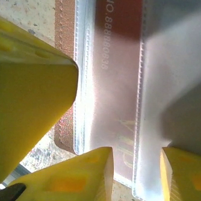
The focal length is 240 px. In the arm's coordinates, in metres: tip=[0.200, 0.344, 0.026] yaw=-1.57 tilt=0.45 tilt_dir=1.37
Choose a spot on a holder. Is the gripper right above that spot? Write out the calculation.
Holder: at (65, 3)
Going straight down, the gripper lands at: (141, 152)
Gap right in the image ≈ -0.041 m
Gap up in the image ≈ 0.057 m
Image right, in the arm's axes = (cos(yaw), sin(yaw)) = (cos(-1.57), sin(-1.57)) = (0.001, -1.000)
Image up, in the arm's axes = (-sin(yaw), cos(yaw)) = (1.000, 0.001)
Move = gap right × image right + gap up × image up = -0.041 × (0.001, -1.000) + 0.057 × (1.000, 0.001) = (0.057, 0.041) m
Target = tip + move = (0.200, 0.344) + (0.057, 0.041) = (0.257, 0.385) m
Length of the move = √(0.057² + 0.041²) = 0.070 m
Lined up (within 0.02 m)? 0.070 ≥ 0.02, so no
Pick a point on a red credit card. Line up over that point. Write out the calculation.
Red credit card: at (118, 15)
Going straight down, the gripper lands at: (141, 152)
Gap right in the image ≈ -0.010 m
Gap up in the image ≈ 0.054 m
Image right, in the arm's axes = (cos(yaw), sin(yaw)) = (cos(-1.57), sin(-1.57)) = (0.001, -1.000)
Image up, in the arm's axes = (-sin(yaw), cos(yaw)) = (1.000, 0.001)
Move = gap right × image right + gap up × image up = -0.010 × (0.001, -1.000) + 0.054 × (1.000, 0.001) = (0.054, 0.010) m
Target = tip + move = (0.200, 0.344) + (0.054, 0.010) = (0.254, 0.354) m
Length of the move = √(0.054² + 0.010²) = 0.055 m
Lined up to begin with (within 0.02 m)? 0.055 ≥ 0.02, so no
